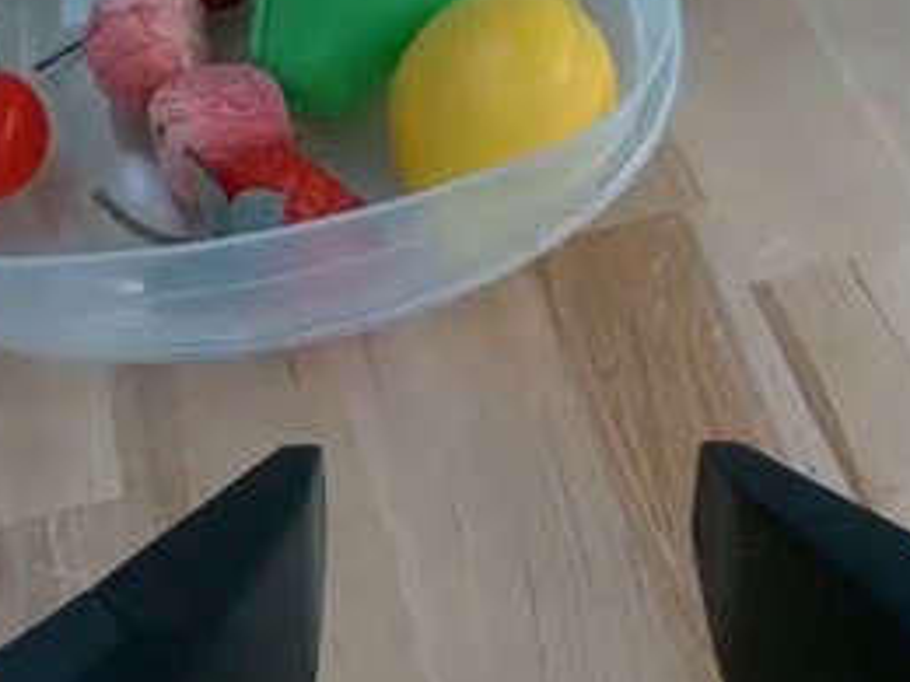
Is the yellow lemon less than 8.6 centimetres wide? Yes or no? Yes.
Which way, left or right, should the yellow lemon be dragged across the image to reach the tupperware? Left.
